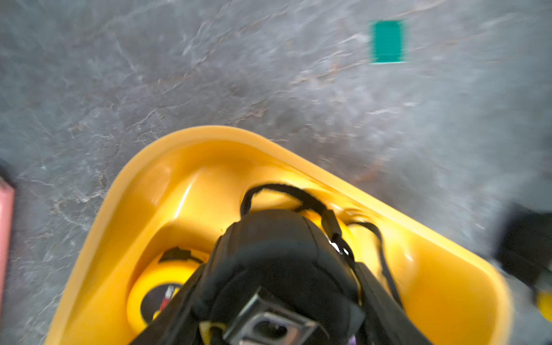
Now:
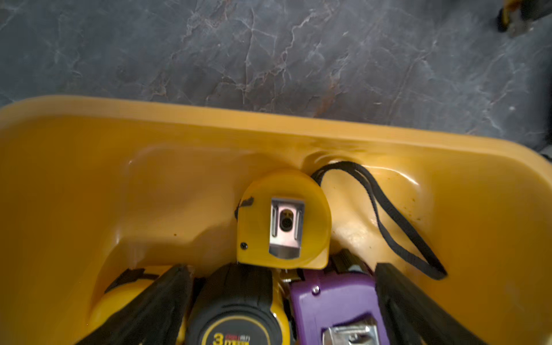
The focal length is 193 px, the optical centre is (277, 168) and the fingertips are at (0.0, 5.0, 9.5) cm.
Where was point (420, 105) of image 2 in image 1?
[428, 201]
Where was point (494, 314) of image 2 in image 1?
out of view
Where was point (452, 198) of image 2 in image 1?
[431, 278]
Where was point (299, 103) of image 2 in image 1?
[353, 166]
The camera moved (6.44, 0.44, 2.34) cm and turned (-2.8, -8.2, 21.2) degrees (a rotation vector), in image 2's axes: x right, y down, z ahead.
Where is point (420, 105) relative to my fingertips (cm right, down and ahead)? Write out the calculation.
In image 1: (428, 201)
Lens distortion: small
Without the rotation = (428, 201) rotated by (2.8, 8.2, -21.2) degrees = (478, 125)
Shift in x = 478 - 420 = 58 px
Pixels from centre = 478 - 277 = 201 px
Depth = (focal length * move right - pixels from centre * move ahead) / shift = (193 * 6.44 - 201 * 2.34) / 58 = (1242.92 - 470.34) / 58 = 772.58 / 58 = 13.3 cm
Right of the camera ≈ 9.9 cm
Down from the camera ≈ -4.1 cm
Offset = (right, down, depth) - fingertips = (9.9, -4.1, 13.3) - (0.0, 5.0, 9.5) = (9.9, -9.1, 3.8) cm
Is that point where the fingertips would close? no
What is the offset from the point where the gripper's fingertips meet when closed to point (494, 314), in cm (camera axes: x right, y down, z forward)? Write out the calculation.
In image 1: out of view, so can't triangulate
Depth by eye ≈ 10.1 cm
Right of the camera ≈ 11.4 cm
Down from the camera ≈ 7.2 cm
Offset = (right, down, depth) - fingertips = (11.4, 7.2, 10.1) - (0.0, 5.0, 9.5) = (11.4, 2.2, 0.6) cm
Is that point where the fingertips would close? no
